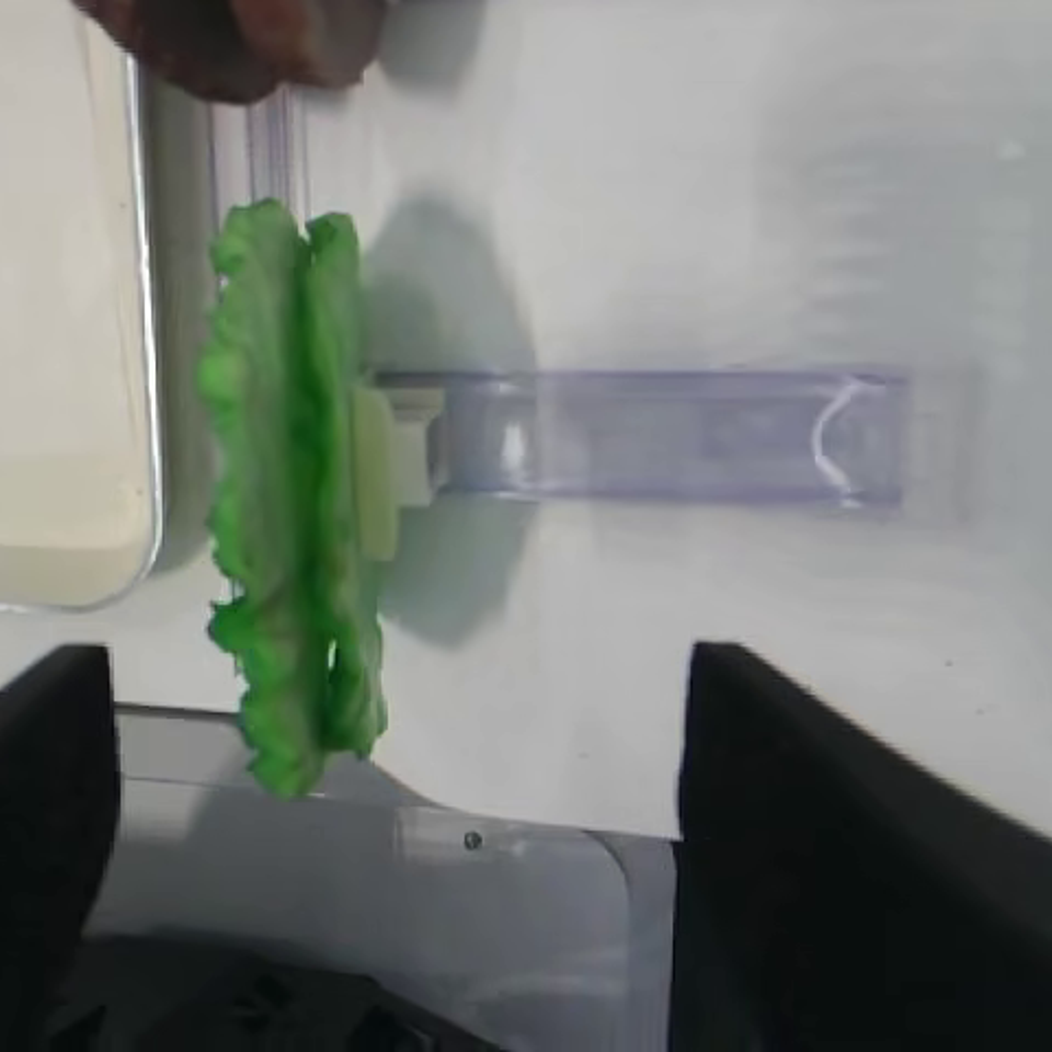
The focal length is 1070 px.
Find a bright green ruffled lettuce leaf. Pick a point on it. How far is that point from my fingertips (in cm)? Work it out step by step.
Where the fingertips would meet: at (396, 711), depth ≈ 12.2 cm
Bright green ruffled lettuce leaf: at (279, 362), depth ≈ 18.6 cm
Forward = object depth - fingertip depth = 18.6 - 12.2 = 6.4 cm
Right of the fingertips ≈ -2.1 cm
Down from the fingertips ≈ -4.8 cm
Straight-line distance = √(forward² + right² + down²) = √(6.4² + (-2.1)² + (-4.8)²) = 8.3 cm
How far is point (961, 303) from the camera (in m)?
0.253
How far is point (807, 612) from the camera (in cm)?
27.6
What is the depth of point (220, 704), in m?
0.319
